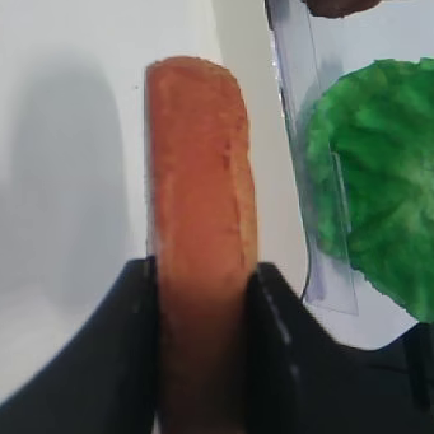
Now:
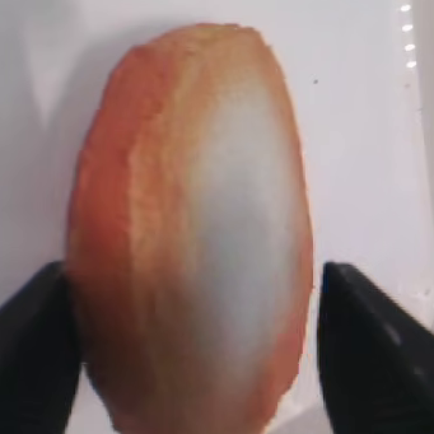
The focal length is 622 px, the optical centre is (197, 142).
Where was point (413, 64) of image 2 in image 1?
hidden
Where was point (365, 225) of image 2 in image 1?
hidden
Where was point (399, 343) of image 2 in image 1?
on the gripper
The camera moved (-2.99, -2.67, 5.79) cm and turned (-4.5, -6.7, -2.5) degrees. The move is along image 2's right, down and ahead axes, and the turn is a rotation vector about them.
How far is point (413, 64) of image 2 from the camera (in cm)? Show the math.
Match in image 1: hidden, so can't triangulate
Estimated depth: about 21.4 cm
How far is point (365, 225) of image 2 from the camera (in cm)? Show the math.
Match in image 1: hidden, so can't triangulate
Estimated depth: about 20.9 cm
